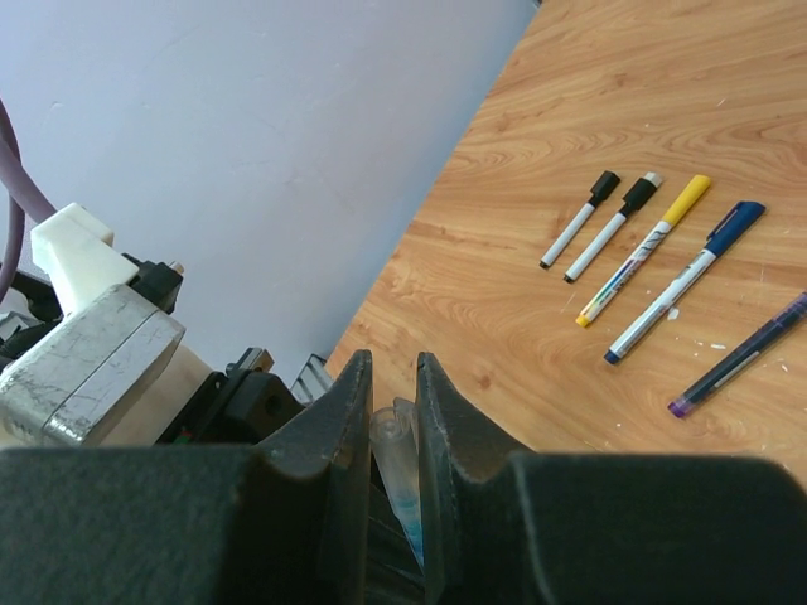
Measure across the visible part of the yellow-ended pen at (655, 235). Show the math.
Actual size ≈ 14.0 cm
Edge pixels: (581, 324), (705, 177)
Size in pixels = √((705 − 581)² + (324 − 177)²) = 192 px
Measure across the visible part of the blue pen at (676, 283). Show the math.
Actual size ≈ 13.8 cm
Edge pixels: (605, 356), (755, 203)
Size in pixels = √((755 − 605)² + (356 − 203)²) = 214 px
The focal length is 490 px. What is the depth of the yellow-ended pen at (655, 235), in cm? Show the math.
Depth = focal length × actual size / size in pixels = 490 × 14.0 / 192 = 35.7 cm
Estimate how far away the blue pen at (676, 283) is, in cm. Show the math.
Depth = focal length × actual size / size in pixels = 490 × 13.8 / 214 = 31.6 cm
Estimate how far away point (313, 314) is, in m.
0.80
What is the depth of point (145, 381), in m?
0.13
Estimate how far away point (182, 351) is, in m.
0.18
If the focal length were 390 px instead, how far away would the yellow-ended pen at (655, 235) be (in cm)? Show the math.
Depth = focal length × actual size / size in pixels = 390 × 14.0 / 192 = 28.4 cm
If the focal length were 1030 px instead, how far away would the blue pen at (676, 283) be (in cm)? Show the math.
Depth = focal length × actual size / size in pixels = 1030 × 13.8 / 214 = 66.4 cm
